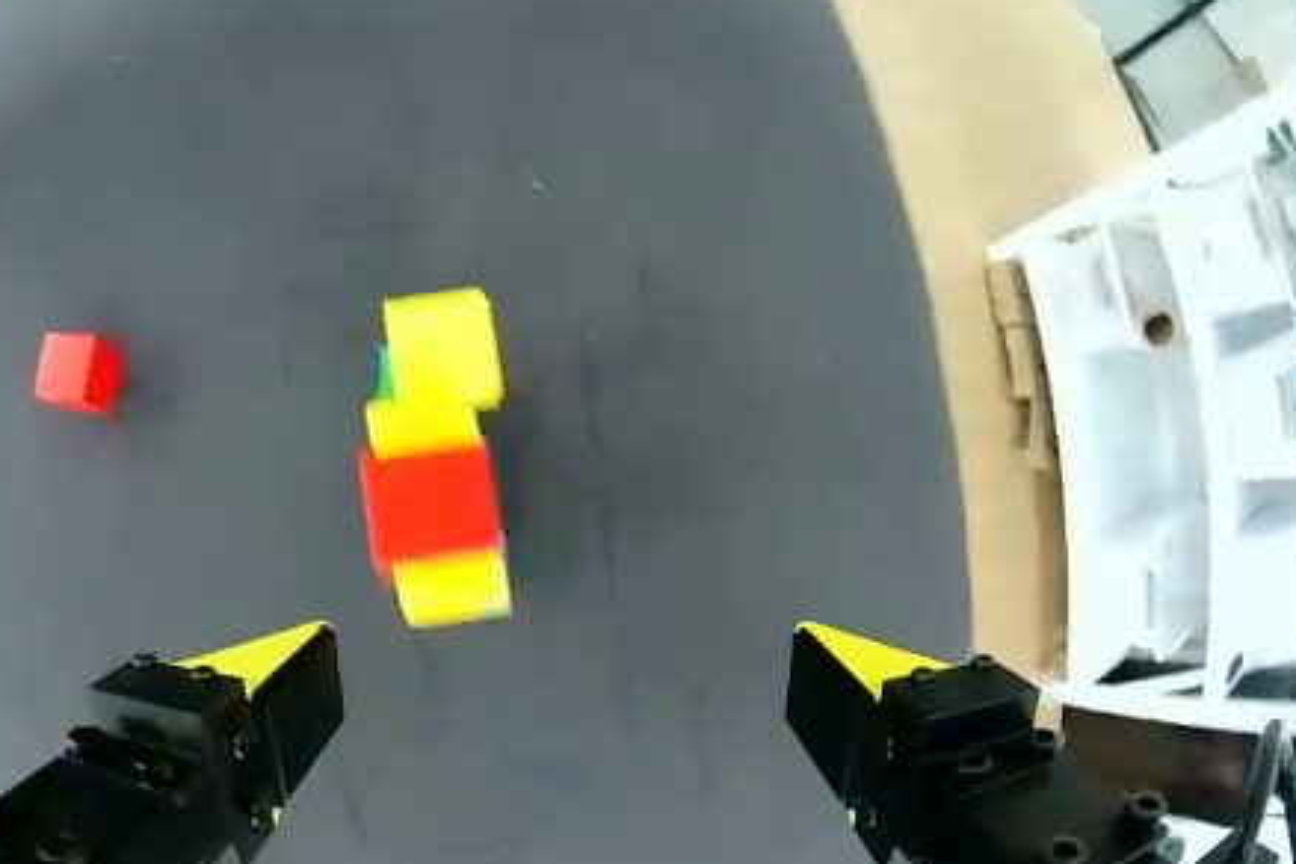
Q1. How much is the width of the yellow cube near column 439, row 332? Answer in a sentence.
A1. That'd be about 3.2 cm.

